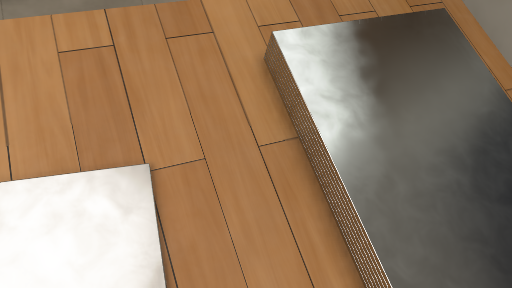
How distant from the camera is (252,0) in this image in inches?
45.66

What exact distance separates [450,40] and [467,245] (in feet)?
1.745

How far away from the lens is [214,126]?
94.6cm

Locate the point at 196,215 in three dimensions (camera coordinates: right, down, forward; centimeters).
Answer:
(-11.5, 13.8, 84.0)

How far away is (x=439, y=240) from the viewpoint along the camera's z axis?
2.634ft

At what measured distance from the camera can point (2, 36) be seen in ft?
3.141

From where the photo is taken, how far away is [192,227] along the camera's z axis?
82.7cm

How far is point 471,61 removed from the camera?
3.476 feet

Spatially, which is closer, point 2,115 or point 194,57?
point 2,115

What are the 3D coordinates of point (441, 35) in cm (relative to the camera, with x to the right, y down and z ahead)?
(46.3, -27.1, 108.6)

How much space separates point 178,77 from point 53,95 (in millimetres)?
265

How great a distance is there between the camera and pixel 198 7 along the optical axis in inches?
43.72

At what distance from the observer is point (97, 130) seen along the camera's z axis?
35.00 inches

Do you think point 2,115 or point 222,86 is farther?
point 222,86

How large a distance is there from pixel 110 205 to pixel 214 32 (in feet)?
1.656

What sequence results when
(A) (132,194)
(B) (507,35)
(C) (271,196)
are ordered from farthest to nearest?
(B) (507,35) > (C) (271,196) > (A) (132,194)

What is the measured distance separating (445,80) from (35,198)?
903 mm

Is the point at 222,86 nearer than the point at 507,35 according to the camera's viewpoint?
Yes

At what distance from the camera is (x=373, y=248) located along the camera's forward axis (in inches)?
30.37

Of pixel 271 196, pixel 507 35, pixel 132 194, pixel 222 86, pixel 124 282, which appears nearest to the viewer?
pixel 124 282

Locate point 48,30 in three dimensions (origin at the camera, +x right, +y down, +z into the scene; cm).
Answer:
(-47.1, -25.8, 98.8)

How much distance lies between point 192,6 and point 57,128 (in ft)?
1.513

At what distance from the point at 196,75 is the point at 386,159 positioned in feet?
1.512
